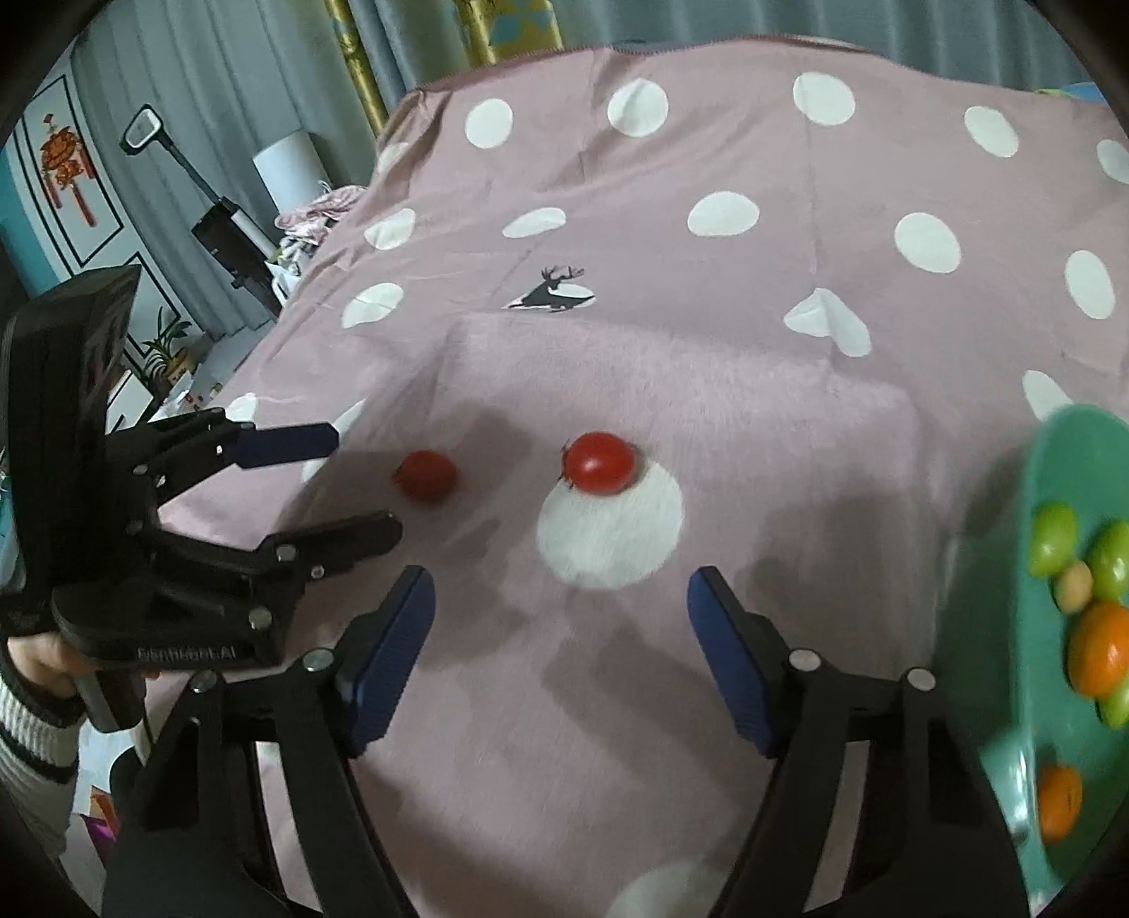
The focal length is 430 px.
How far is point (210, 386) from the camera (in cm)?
75.9
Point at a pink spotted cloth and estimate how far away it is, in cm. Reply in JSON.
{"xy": [848, 269], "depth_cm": 26.5}
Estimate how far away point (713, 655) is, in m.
0.09
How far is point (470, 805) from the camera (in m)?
0.13
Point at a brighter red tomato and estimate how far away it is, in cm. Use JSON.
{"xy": [598, 463], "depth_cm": 19.3}
